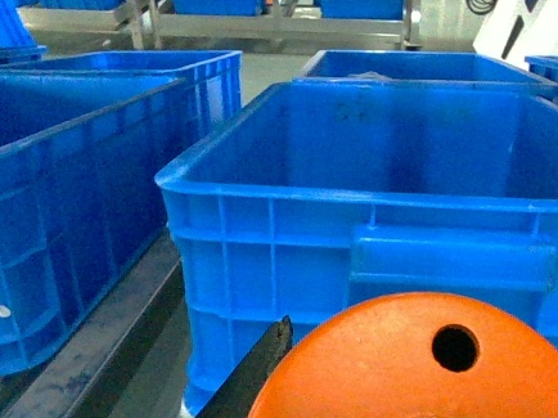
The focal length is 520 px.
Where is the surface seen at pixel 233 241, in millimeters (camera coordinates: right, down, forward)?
(-24, 17, 278)

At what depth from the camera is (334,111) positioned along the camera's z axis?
65.8cm

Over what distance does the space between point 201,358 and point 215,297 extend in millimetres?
49

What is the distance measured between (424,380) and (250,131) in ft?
1.373

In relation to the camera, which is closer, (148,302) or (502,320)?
(502,320)

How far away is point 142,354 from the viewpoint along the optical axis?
41.9 cm

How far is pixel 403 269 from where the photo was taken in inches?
10.10

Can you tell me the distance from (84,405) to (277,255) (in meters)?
0.168

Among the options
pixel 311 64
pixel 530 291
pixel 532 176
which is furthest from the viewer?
pixel 311 64

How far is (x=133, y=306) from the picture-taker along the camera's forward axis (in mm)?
435

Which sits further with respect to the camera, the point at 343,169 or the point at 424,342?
the point at 343,169

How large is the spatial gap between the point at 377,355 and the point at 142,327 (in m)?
0.386

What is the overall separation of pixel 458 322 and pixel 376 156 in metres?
0.619

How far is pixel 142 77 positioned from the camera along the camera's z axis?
0.725m

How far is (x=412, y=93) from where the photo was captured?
0.638 metres

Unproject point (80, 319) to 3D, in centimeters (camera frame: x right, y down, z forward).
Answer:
(-16.2, 9.2, 44.5)

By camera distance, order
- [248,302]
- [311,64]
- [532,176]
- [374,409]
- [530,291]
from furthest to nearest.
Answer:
[311,64] > [532,176] > [248,302] > [530,291] > [374,409]

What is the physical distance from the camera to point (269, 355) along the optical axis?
0.083 m

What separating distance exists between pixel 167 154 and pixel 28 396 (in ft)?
1.214

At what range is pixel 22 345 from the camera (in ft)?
1.252

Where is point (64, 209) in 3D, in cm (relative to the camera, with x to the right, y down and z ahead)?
(-16.7, 0.0, 42.7)

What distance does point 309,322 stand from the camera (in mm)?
290

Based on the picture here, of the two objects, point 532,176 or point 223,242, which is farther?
point 532,176
